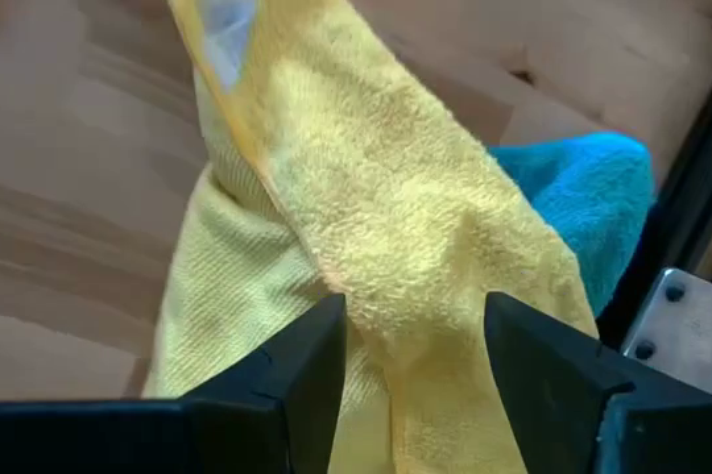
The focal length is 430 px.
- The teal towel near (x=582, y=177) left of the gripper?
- no
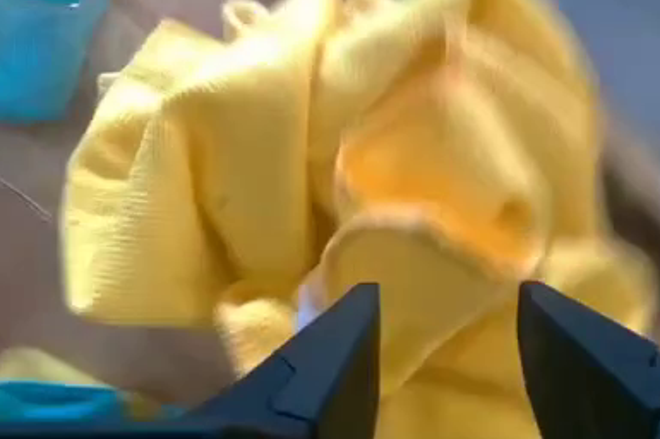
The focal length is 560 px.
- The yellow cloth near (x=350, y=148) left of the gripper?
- yes
